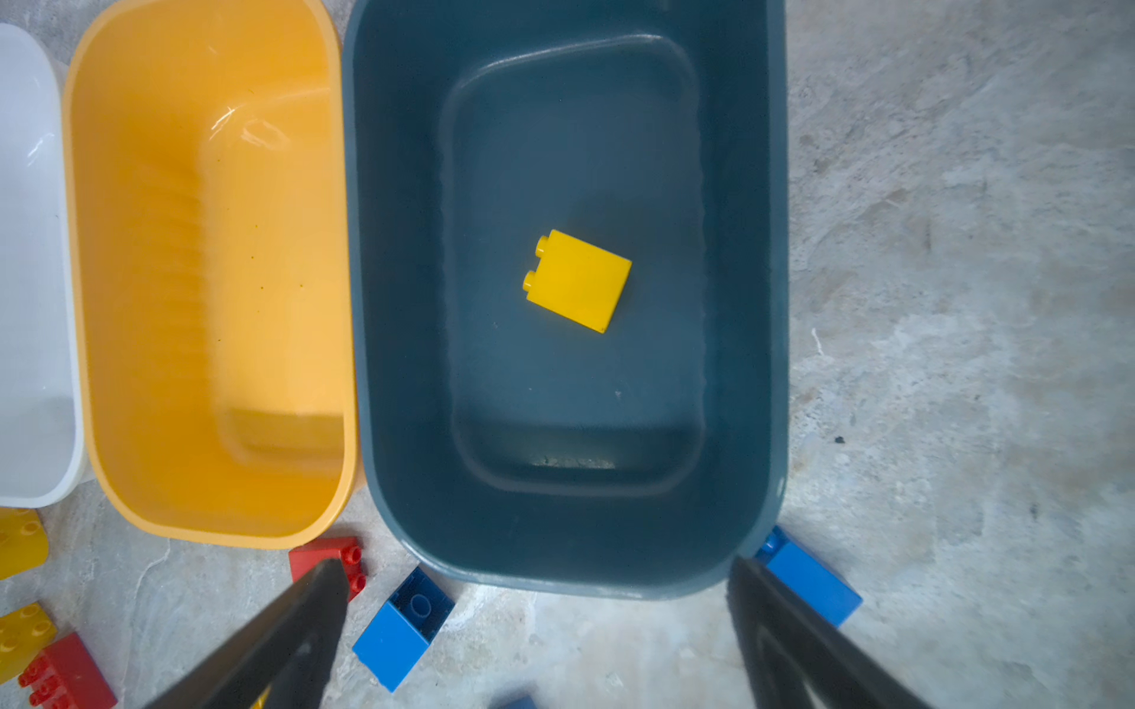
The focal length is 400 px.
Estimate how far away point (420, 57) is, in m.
0.19
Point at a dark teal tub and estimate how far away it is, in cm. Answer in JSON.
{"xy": [573, 459], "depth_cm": 21.5}
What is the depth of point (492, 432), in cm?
22.3
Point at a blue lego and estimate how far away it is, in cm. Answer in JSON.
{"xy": [396, 638], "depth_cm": 21.2}
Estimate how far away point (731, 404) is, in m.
0.17
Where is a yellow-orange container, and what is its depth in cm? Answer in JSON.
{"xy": [203, 99], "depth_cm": 23.7}
